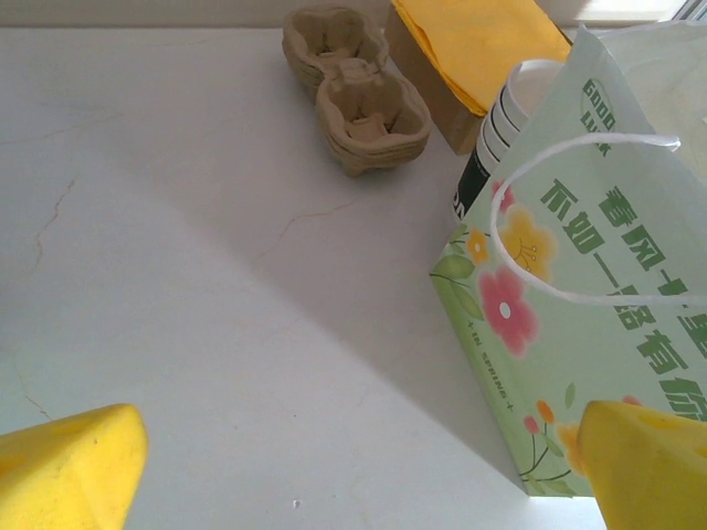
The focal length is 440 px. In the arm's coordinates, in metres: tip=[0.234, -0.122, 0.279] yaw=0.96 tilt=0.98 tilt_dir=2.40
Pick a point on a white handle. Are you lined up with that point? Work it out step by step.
White handle: at (671, 142)
Spot straight below the gripper: (294, 487)
Error right in the picture: about 0.132 m
Error up in the picture: about 0.113 m
Picture right, in the arm's axes = (cos(yaw), sin(yaw)) = (cos(0.96), sin(0.96)) = (0.574, 0.819)
Picture up, in the arm's axes = (-sin(yaw), cos(yaw)) = (-0.819, 0.574)
Move = error right * picture right + error up * picture up = 0.132 * (0.574, 0.819) + 0.113 * (-0.819, 0.574) = (-0.017, 0.173) m
New position = tip + move = (0.234, -0.122) + (-0.017, 0.173) = (0.217, 0.051) m
Length of the move = sqrt((-0.017)^2 + 0.173^2) = 0.174 m
Lined up (within 0.02 m)? 0.174 >= 0.02, so no
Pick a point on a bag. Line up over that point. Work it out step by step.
Bag: at (568, 276)
Spot straight below the gripper: (294, 487)
Error right in the picture: about 0.143 m
Error up in the picture: about 0.101 m
Picture right, in the arm's axes = (cos(yaw), sin(yaw)) = (cos(0.96), sin(0.96)) = (0.574, 0.819)
Picture up, in the arm's axes = (-sin(yaw), cos(yaw)) = (-0.819, 0.574)
Move = error right * picture right + error up * picture up = 0.143 * (0.574, 0.819) + 0.101 * (-0.819, 0.574) = (-0.001, 0.175) m
New position = tip + move = (0.234, -0.122) + (-0.001, 0.175) = (0.233, 0.053) m
Length of the move = sqrt((-0.001)^2 + 0.175^2) = 0.175 m
Lined up to begin with (within 0.02 m)? 0.175 >= 0.02, so no
